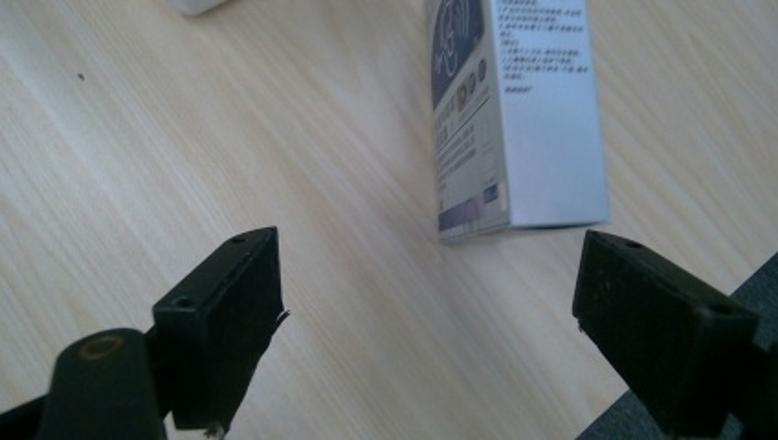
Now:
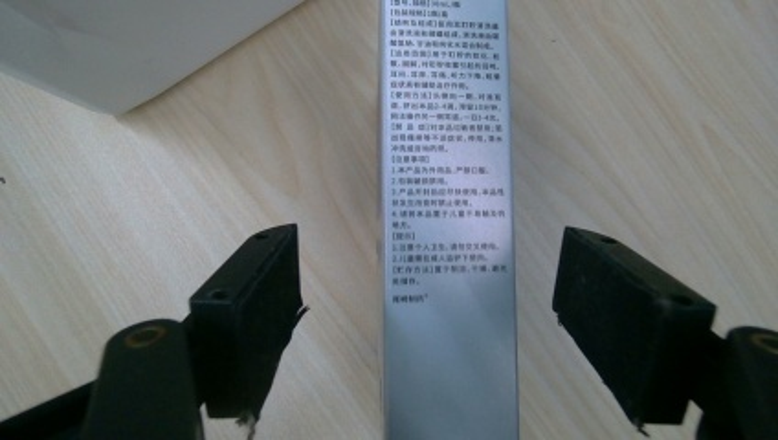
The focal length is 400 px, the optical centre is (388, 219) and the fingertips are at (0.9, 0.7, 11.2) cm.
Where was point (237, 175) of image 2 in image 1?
[303, 73]
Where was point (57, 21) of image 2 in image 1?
out of view
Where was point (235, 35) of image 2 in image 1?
out of view
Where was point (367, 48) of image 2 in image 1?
out of view
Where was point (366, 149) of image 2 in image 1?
[416, 51]
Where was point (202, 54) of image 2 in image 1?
out of view
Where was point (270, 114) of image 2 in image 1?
[330, 20]
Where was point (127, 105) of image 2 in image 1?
[198, 7]
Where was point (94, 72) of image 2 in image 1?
out of view
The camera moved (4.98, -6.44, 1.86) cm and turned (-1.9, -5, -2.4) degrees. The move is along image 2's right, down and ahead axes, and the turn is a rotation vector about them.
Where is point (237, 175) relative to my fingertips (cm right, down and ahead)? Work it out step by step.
In image 1: (303, 73)
Lens distortion: small
Corrected for the turn = (303, 73) rotated by (1.9, 5, 2.4) degrees = (344, 57)
Shift in y = 57 - 175 = -118 px
Pixels from centre = 57 - 219 = -162 px
Depth = (focal length · move down - pixels from centre · move ahead) / shift = (400 · (-6.44) - (-162) · 1.86) / (-118) = (-2576 - (-301.32)) / (-118) = -2274.68 / (-118) = 19.3 cm
Right of the camera = (x - centre x) · depth / focal length = (237 - 388) · 19.3 / 400 = -7.3 cm
Down from the camera = (y - centre y) · depth / focal length = (175 - 219) · 19.3 / 400 = -2.1 cm
Offset = (right, down, depth) - fingertips = (-7.3, -2.1, 19.3) - (0.9, 0.7, 11.2) = (-8.2, -2.8, 8.1) cm
Would the fingertips close on that exact spot? no
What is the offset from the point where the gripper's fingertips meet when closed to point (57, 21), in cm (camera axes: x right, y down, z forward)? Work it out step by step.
In image 1: out of view, so can't triangulate
Depth by eye ≈ 12.2 cm
Right of the camera = (x - centre x) · depth / focal length = (57 - 388) · 12.2 / 400 = -10.1 cm
Down from the camera = (y - centre y) · depth / focal length = (21 - 219) · 12.2 / 400 = -6.0 cm
Offset = (right, down, depth) - fingertips = (-10.1, -6.0, 12.2) - (0.9, 0.7, 11.2) = (-11.0, -6.7, 1.0) cm
Would the fingertips close on that exact spot? no
